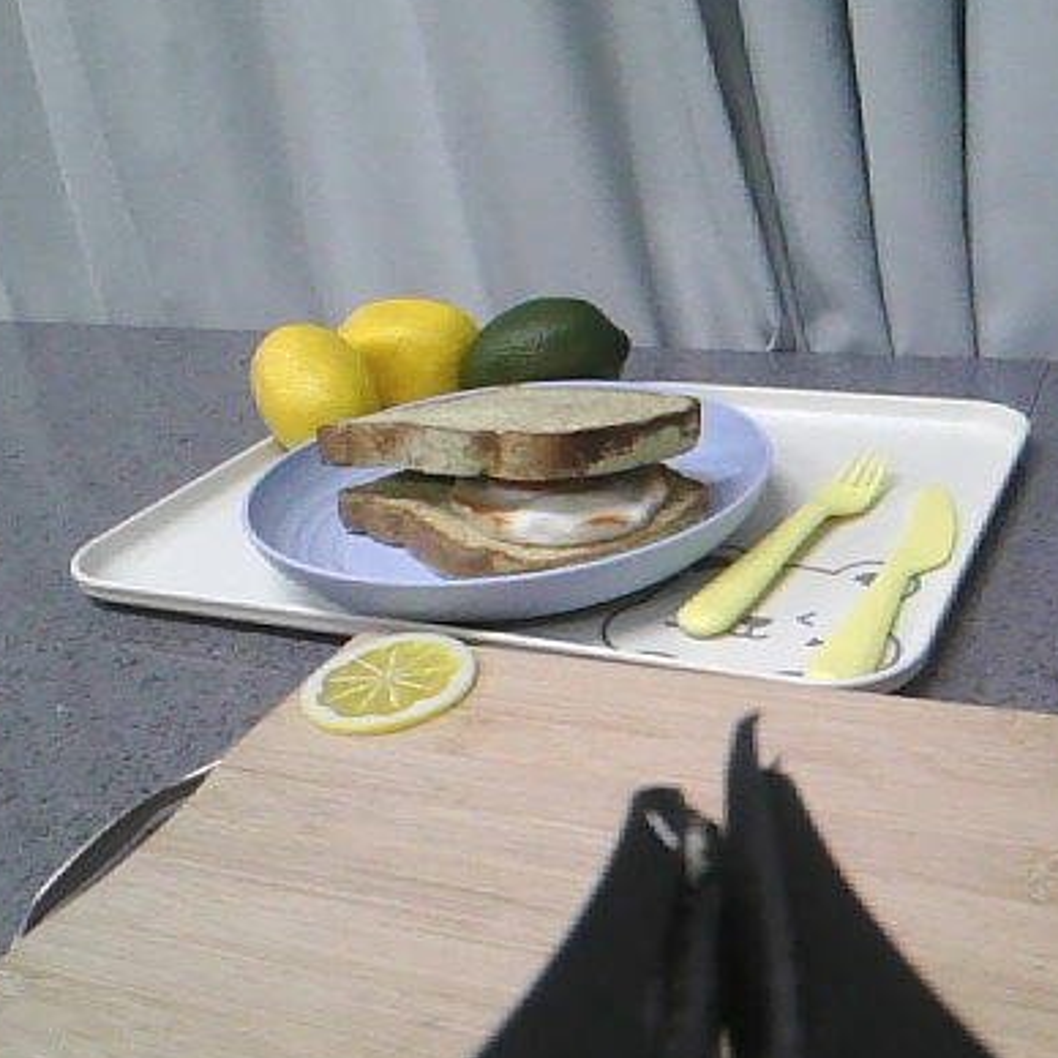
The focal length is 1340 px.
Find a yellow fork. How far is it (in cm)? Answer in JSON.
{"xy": [710, 614], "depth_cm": 49.9}
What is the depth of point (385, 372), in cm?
70.8
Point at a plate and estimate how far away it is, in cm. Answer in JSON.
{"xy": [298, 533], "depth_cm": 56.8}
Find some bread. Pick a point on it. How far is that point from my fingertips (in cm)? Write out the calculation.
Where the fingertips would meet: pixel (726, 885), depth: about 11.7 cm
Bread: pixel (522, 432), depth: about 50.5 cm
Ahead = object depth - fingertip depth = 50.5 - 11.7 = 38.8 cm
Right of the fingertips: about -6.7 cm
Down from the fingertips: about -6.4 cm
Distance = sqrt(ahead^2 + right^2 + down^2) = sqrt(38.8^2 + (-6.7)^2 + (-6.4)^2) = 39.9 cm
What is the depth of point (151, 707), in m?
0.49
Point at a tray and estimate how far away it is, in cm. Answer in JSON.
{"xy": [184, 554], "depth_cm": 59.8}
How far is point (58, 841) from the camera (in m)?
0.42
